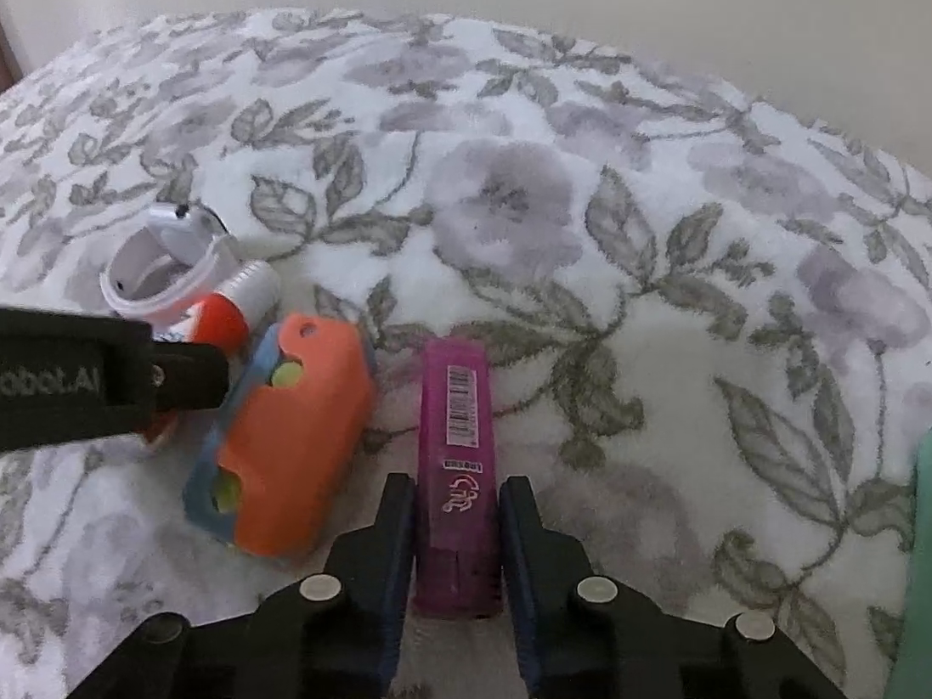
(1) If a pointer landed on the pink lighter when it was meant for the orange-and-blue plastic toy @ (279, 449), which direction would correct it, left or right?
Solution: left
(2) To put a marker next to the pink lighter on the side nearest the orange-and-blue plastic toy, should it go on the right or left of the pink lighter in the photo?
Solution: left
